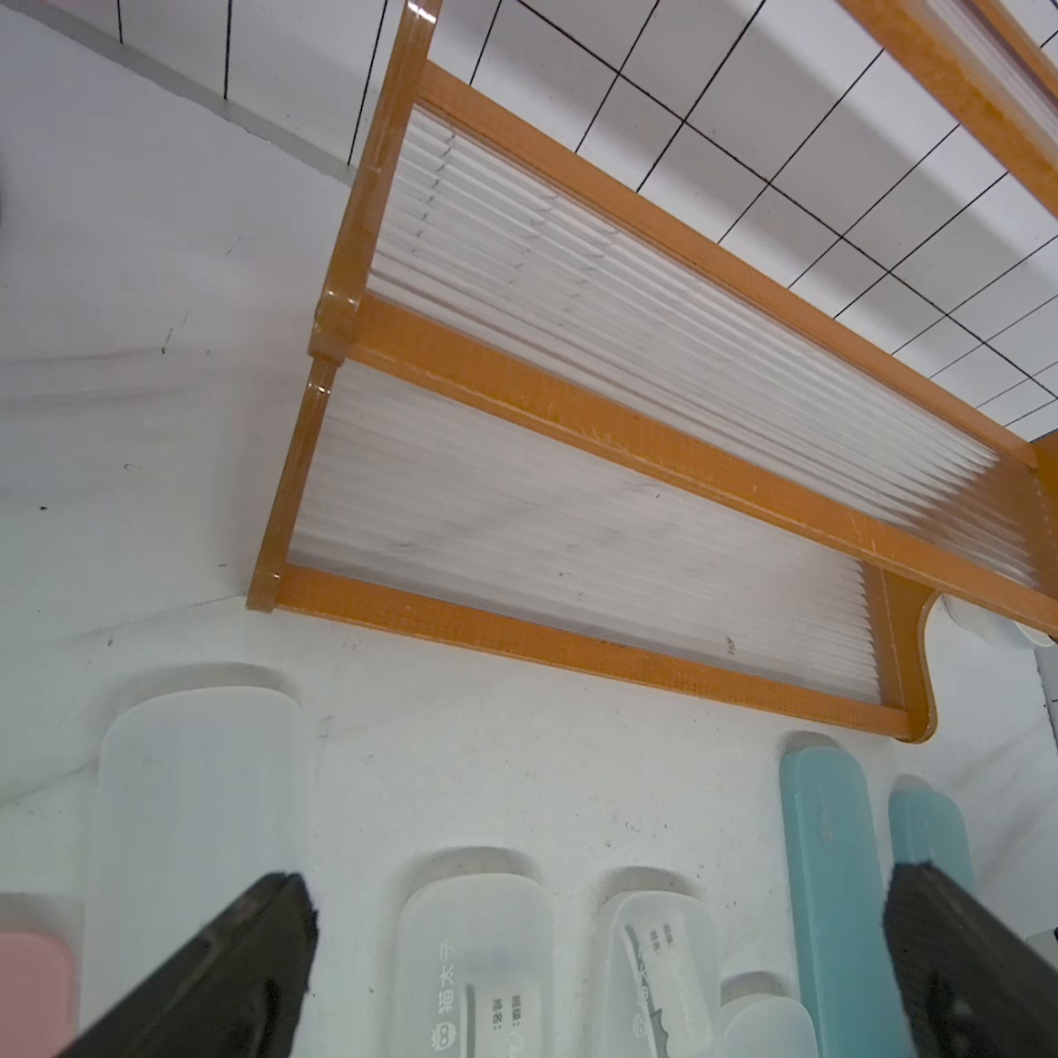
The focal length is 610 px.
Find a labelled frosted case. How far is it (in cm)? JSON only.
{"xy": [475, 924], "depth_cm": 29.6}
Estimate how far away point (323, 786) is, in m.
0.28
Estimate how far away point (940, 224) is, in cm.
46.0
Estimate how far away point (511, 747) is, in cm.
33.8
